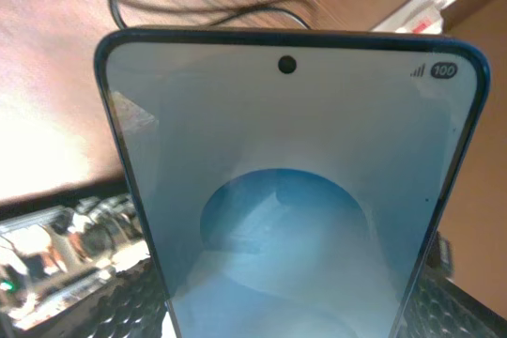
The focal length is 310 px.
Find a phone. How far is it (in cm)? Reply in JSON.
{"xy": [293, 131], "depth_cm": 6.4}
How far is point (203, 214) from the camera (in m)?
0.076
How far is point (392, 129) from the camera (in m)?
0.062
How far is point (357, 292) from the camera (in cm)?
8.8
